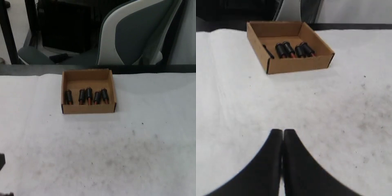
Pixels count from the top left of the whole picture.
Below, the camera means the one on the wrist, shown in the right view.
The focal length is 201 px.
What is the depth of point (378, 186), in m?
0.26
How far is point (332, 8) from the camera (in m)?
1.26
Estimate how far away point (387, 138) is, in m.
0.33
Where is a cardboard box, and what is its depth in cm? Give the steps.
Location: (297, 67)
Opposite edges: (252, 48), (328, 46)
Apparent size = sqrt((328 - 252)^2 + (48 - 46)^2) = 76 px
Physical size ≈ 16.9 cm
Depth = focal length * physical size / apparent size = 201 * 16.9 / 76 = 44.7 cm
